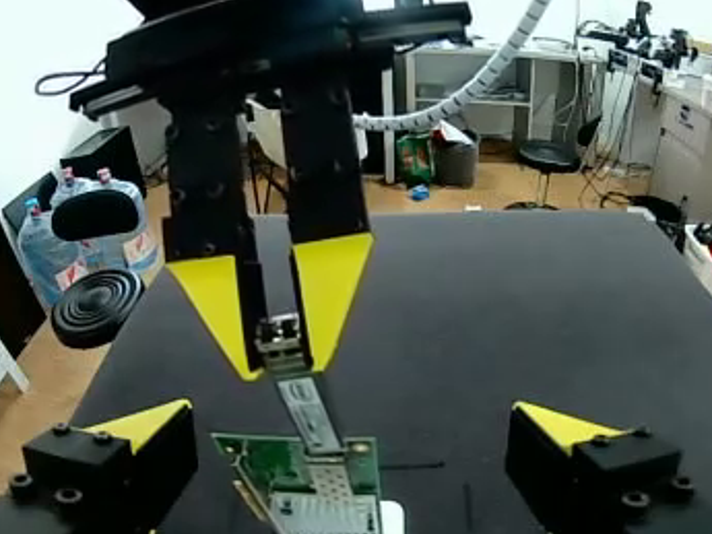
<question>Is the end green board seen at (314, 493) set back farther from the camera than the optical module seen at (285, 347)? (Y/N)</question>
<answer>Y.</answer>
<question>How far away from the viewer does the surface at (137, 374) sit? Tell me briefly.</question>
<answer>Approximately 14.7 in.</answer>
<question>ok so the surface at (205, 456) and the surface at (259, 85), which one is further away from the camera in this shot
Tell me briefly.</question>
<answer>Farther: the surface at (205, 456)</answer>
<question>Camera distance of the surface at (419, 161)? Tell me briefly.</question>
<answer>That's 89.4 in.</answer>
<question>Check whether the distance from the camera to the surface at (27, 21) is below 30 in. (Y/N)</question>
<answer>N.</answer>
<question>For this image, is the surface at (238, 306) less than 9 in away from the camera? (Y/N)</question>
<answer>Y.</answer>
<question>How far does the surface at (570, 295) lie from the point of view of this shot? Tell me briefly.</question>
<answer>It's about 16.9 in away.</answer>
